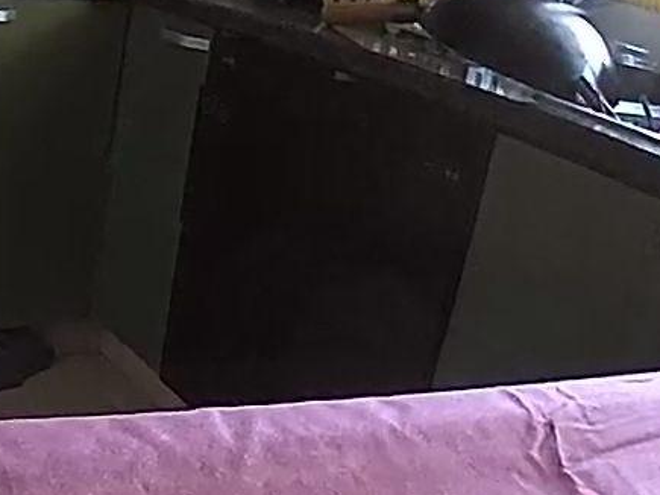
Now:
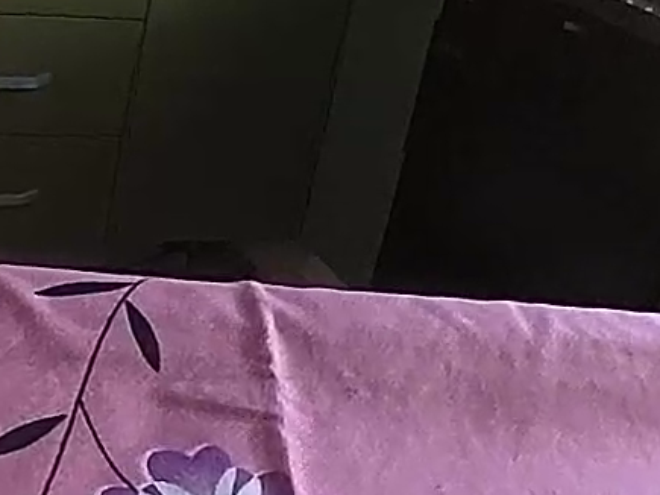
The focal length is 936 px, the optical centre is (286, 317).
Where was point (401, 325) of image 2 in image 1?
[99, 450]
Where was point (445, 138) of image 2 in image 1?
[219, 205]
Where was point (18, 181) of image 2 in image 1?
out of view
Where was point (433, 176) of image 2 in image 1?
[211, 243]
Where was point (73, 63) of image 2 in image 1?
out of view
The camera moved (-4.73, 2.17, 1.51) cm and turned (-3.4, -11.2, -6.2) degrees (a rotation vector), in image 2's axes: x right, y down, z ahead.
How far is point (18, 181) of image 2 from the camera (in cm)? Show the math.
In image 1: out of view, so can't triangulate
Estimated depth ~ 162.4 cm
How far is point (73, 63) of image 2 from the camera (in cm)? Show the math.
In image 1: out of view, so can't triangulate
Estimated depth ~ 155.9 cm
